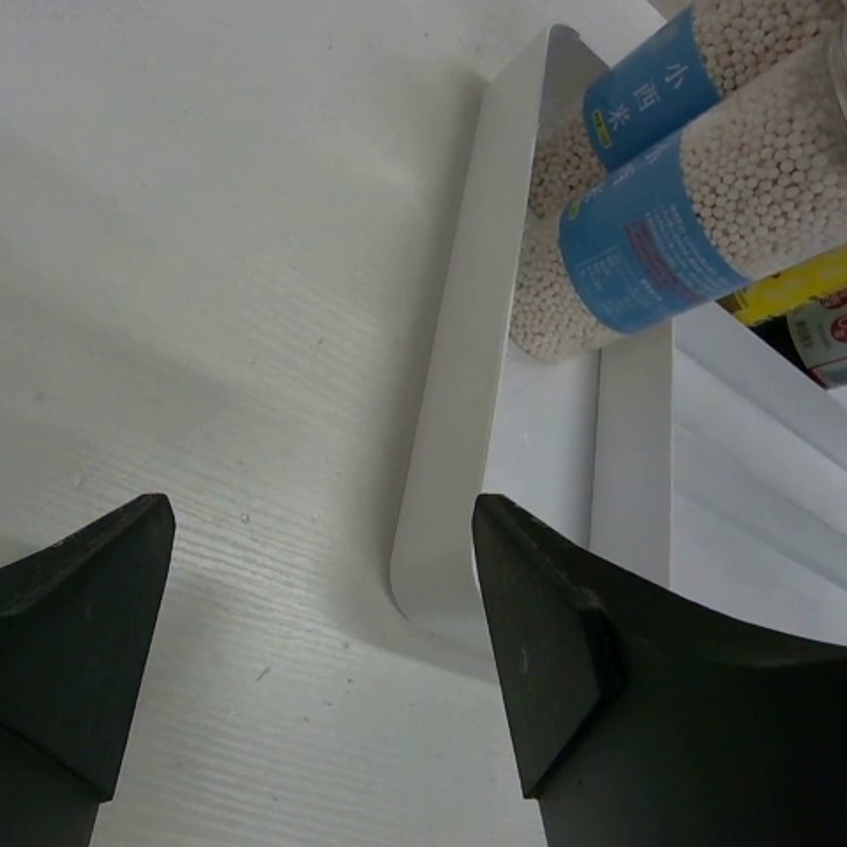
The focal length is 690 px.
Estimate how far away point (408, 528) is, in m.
0.226
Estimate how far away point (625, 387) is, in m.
0.297
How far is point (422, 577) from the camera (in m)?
0.212
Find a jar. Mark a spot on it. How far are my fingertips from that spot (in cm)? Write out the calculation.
Where the fingertips would meet: pixel (319, 510), depth ≈ 14.9 cm
Jar: pixel (800, 166), depth ≈ 19.2 cm
Ahead = object depth - fingertip depth = 19.2 - 14.9 = 4.3 cm
Right of the fingertips ≈ 13.4 cm
Down from the fingertips ≈ -9.2 cm
Total distance = √(ahead² + right² + down²) = √(4.3² + 13.4² + (-9.2)²) = 16.8 cm
